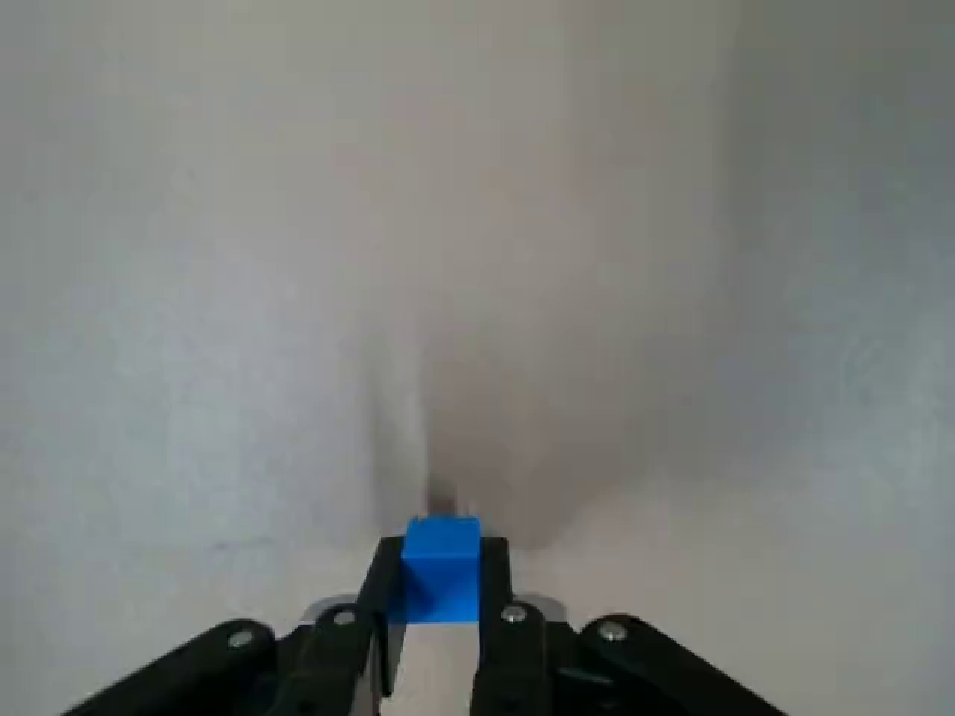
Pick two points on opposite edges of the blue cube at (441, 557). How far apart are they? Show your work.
Actual size ≈ 2.5 cm
Endpoints: (441, 518), (441, 622)
Size in the image = 622 - 518 = 104 px
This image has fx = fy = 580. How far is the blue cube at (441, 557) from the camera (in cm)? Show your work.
Distance from the camera = focal length * actual size / size in the image = 580 * 2.5 / 104 = 13.9 cm
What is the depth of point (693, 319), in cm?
16.3
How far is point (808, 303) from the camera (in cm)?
16.1
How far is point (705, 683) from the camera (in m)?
0.088
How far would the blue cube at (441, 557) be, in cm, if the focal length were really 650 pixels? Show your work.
Distance from the camera = focal length * actual size / size in the image = 650 * 2.5 / 104 = 15.6 cm
